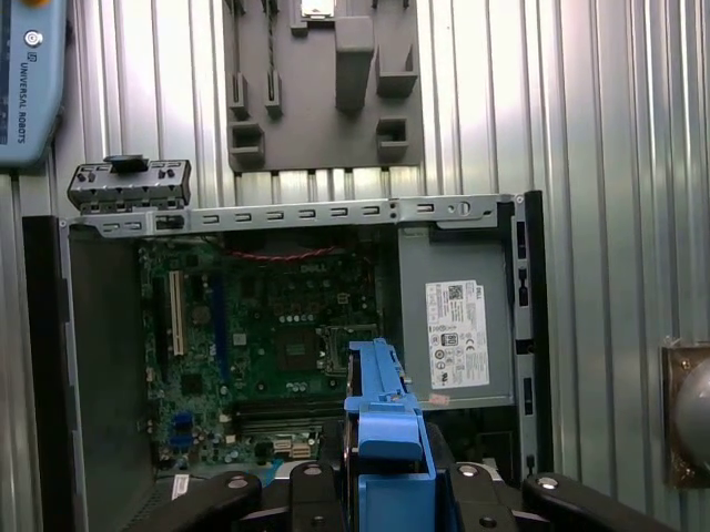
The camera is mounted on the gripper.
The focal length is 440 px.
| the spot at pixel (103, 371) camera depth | 0.355 m |
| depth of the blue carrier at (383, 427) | 0.120 m |
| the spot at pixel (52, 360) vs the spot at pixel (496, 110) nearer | the spot at pixel (52, 360) |
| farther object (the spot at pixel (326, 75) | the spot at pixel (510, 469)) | the spot at pixel (326, 75) |
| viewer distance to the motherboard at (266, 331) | 0.456 m |
